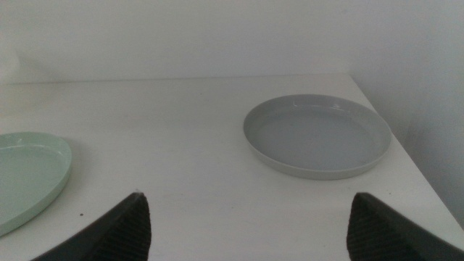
### Does the part of the mint green bowl at <25, 177> fall inside the left half of the frame?
yes

### Nudging the light grey bowl at <317, 134> so it sits further from the image's vertical centre line means moving it which way, left or right?
right

### To slide the mint green bowl at <25, 177> toward the centre of the photo, which side of it should you push on, left or right?
left

